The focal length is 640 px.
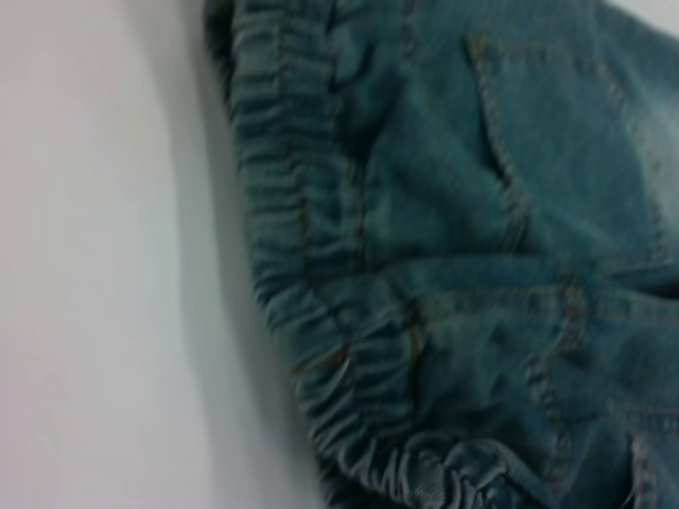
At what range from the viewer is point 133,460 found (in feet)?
0.57

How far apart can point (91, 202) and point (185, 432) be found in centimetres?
7.1

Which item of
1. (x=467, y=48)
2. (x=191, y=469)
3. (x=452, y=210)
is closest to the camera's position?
(x=191, y=469)

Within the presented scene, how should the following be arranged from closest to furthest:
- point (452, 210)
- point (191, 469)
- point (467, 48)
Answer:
point (191, 469) → point (452, 210) → point (467, 48)

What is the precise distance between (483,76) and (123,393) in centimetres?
20.5

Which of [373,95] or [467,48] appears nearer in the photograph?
[373,95]

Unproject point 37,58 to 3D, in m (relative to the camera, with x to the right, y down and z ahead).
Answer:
(-0.085, -0.058, 0.189)

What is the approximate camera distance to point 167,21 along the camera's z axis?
0.22 meters

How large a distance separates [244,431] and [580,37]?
10.76 inches

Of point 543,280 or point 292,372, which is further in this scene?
point 543,280

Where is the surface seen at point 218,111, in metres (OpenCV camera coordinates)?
(-0.038, -0.049, 0.217)

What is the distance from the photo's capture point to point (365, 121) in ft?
0.76

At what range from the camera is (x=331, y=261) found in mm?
214

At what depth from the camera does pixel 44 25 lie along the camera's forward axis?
193mm

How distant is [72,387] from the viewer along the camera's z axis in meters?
0.17

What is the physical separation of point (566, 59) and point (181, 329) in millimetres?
246

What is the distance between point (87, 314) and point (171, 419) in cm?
3.7

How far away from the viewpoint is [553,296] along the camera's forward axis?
9.71 inches

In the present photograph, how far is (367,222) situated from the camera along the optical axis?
0.22 m

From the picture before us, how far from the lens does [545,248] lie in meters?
0.26

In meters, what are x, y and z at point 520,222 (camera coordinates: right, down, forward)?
(0.071, -0.013, 0.245)

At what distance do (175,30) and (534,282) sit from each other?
0.16 meters
